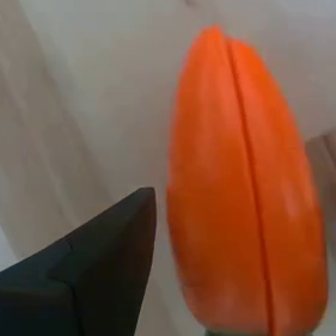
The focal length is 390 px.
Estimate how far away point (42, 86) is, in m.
0.116
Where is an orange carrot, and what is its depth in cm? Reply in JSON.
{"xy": [245, 220], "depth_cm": 8.3}
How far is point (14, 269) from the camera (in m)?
0.062
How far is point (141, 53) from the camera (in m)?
0.113
